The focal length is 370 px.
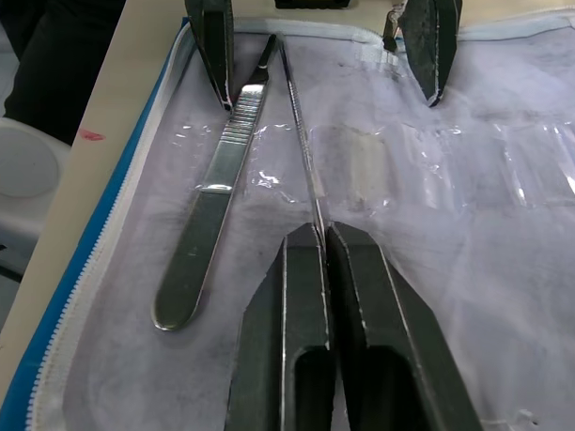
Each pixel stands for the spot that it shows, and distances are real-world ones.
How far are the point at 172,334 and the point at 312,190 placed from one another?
0.183 ft

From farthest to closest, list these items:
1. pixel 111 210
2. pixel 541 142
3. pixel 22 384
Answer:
pixel 541 142, pixel 111 210, pixel 22 384

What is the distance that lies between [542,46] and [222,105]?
139mm

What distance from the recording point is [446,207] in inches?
4.27

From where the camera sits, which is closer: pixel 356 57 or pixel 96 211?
pixel 96 211

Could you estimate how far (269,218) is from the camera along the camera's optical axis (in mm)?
106

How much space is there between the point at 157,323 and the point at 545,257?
0.103 meters

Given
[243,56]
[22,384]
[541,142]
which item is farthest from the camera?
[243,56]

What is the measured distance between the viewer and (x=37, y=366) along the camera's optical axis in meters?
0.075

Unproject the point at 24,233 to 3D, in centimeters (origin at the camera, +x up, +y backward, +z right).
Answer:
(-1.3, -26.0, -18.9)

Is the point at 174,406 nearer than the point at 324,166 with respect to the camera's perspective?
Yes

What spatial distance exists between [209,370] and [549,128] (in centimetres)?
13.5

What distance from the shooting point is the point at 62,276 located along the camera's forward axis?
91mm

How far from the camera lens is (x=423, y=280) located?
9.7cm

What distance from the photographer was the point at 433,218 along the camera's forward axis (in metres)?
0.106

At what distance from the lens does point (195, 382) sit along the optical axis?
81 millimetres

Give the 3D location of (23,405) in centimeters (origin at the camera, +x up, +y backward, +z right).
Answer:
(-3.8, -7.2, -5.2)

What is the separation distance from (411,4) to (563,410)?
146mm

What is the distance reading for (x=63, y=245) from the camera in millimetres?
100

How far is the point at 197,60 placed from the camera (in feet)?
0.477

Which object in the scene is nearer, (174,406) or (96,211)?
(174,406)

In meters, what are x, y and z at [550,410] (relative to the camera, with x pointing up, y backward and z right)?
(-0.043, -0.080, 0.058)

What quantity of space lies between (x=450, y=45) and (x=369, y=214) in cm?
7.6
